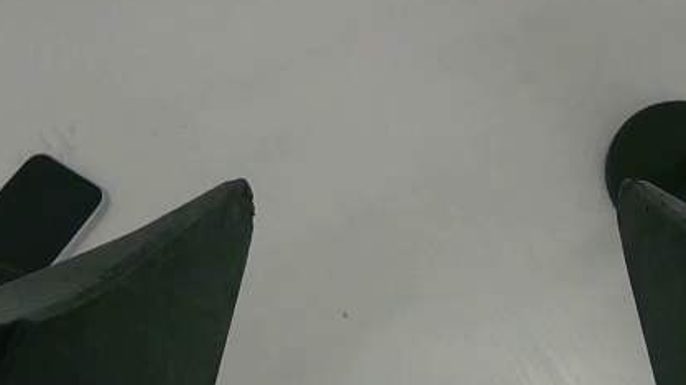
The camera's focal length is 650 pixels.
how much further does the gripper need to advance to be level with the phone About 14.3 centimeters
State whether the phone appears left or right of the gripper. Left
